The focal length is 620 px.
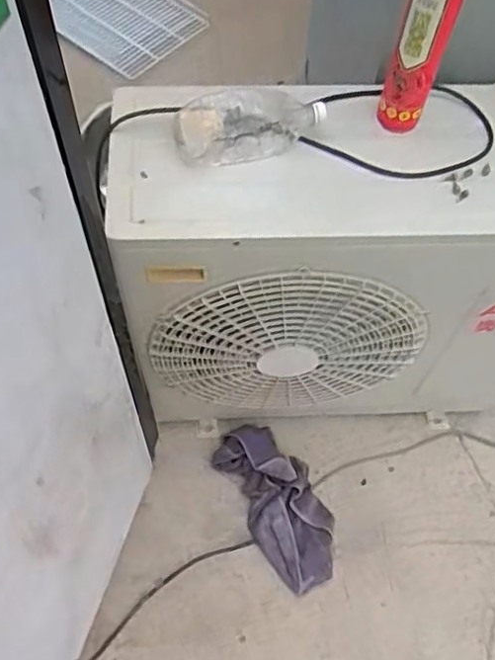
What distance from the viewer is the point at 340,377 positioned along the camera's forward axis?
4.045 ft

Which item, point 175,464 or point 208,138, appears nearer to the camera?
point 208,138

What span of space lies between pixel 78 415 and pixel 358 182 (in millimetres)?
507

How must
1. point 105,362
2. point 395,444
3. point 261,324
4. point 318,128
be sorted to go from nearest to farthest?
point 105,362
point 318,128
point 261,324
point 395,444

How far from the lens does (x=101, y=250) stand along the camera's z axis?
3.036 feet

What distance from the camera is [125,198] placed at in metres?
0.884

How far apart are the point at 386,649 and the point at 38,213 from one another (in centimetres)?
111.1

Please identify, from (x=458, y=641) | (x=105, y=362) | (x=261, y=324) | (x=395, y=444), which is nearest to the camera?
(x=105, y=362)

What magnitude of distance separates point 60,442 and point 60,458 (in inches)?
1.21

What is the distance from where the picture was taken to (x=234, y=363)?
1.132m

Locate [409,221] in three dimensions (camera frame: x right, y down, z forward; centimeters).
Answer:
(22.7, -15.1, 89.1)

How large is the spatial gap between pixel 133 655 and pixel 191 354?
61.8 centimetres

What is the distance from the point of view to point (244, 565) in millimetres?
1287

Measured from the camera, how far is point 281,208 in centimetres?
87.9

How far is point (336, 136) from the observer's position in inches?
37.33

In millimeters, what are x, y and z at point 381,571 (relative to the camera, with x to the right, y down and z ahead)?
(287, 515, 1300)

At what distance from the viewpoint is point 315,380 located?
1.237 metres

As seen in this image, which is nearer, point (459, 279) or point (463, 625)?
point (459, 279)

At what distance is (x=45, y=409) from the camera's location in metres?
0.707

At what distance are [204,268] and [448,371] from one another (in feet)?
2.004

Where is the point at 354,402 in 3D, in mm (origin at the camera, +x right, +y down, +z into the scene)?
(234, 160, 1366)

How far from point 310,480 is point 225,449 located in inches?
8.19
